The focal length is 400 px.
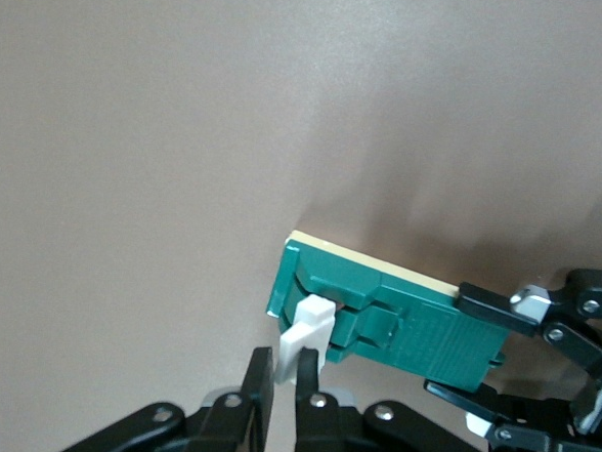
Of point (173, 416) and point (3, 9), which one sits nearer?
point (173, 416)

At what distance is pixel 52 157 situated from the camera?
245 mm

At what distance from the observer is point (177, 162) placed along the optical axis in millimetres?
227

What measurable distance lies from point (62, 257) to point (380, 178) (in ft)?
0.686

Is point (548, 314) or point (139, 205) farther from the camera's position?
point (139, 205)

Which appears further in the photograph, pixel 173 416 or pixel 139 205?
pixel 139 205

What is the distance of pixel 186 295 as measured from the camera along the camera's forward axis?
249 millimetres

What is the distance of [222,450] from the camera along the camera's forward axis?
0.296ft

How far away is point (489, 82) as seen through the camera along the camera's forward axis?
0.184m

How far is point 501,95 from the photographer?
18.4 cm

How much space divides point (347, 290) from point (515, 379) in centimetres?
12.4

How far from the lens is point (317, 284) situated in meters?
0.179

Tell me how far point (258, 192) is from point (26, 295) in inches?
7.36

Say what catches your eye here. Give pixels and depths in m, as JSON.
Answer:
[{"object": "white handle", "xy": [305, 334], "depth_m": 0.161}]

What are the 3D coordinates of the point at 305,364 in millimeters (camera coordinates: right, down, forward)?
(2, 51, 144)

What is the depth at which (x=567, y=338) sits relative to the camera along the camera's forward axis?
16.8 centimetres

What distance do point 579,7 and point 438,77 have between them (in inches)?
2.50

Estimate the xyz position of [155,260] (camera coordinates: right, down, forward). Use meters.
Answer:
(-0.090, 0.022, 0.247)
